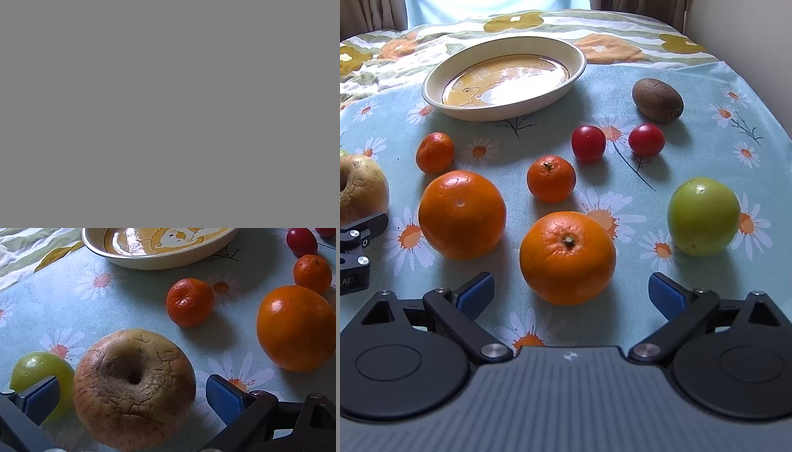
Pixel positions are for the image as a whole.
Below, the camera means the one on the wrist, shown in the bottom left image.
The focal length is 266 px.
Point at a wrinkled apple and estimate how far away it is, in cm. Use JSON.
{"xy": [134, 389], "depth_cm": 12.9}
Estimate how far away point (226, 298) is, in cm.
21.8
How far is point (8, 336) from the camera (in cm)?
27.3
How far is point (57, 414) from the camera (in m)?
0.178
